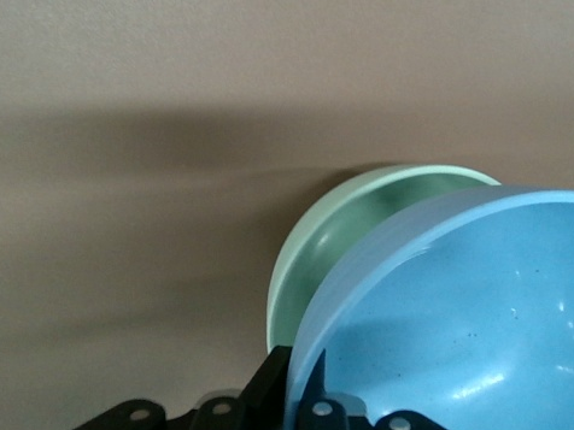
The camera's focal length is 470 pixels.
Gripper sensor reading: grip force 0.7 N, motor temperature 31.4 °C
Query: depth from camera for the blue bowl at pixel (513, 337)
Use inches. No need to be exact. Tell me briefly.
Result: Depth: 7 inches.
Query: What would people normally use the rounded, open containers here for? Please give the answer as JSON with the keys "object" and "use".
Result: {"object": "bowl", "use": "holding or serving food"}
Query: Tell me how far into the scene pixel (372, 274) sits, measured from the camera. Use inches. No need to be exact. Tell me briefly.
Result: Roughly 5 inches from the viewpoint.
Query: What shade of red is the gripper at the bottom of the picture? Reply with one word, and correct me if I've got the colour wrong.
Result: Black
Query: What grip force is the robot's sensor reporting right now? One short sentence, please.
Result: The grip force is 0.7 N.
Query: What is the depth value of the green bowl at pixel (337, 235), in inches? No need to be exact. Tell me briefly.
Result: Depth: 9 inches.
Query: Give me the range from the camera to pixel (77, 398). Use inches. No need to be exact. Tell me briefly.
Result: The depth is 10 inches.
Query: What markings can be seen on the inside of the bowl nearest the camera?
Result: Small dark specks and shiny highlights
